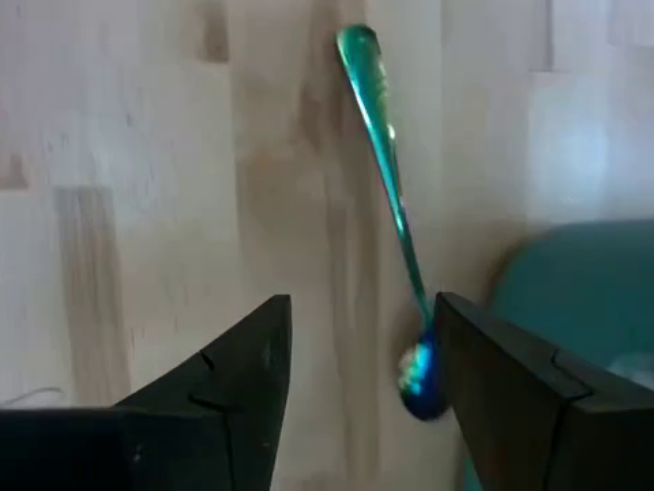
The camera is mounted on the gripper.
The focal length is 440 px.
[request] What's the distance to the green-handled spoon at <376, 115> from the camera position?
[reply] about 17.7 centimeters
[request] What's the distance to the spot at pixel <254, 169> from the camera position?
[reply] about 17.2 centimeters
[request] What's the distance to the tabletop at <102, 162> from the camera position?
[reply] about 15.7 centimeters
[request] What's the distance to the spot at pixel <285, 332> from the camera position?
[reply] about 9.2 centimeters
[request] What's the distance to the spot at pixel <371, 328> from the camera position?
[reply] about 19.3 centimeters
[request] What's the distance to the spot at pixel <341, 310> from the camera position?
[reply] about 18.8 centimeters
